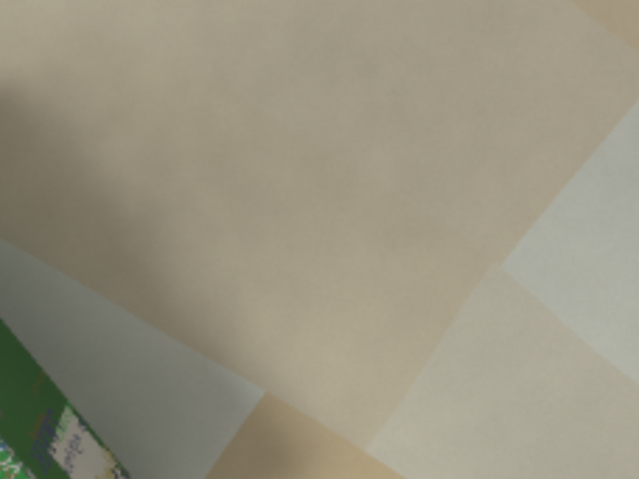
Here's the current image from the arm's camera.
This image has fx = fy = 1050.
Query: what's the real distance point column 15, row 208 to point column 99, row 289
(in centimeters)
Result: 2.5
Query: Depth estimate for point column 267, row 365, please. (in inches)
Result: 9.1
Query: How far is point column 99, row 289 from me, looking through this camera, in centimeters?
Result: 22.2
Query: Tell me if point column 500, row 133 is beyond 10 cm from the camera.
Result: yes
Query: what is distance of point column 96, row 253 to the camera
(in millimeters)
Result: 220
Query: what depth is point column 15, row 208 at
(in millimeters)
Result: 216
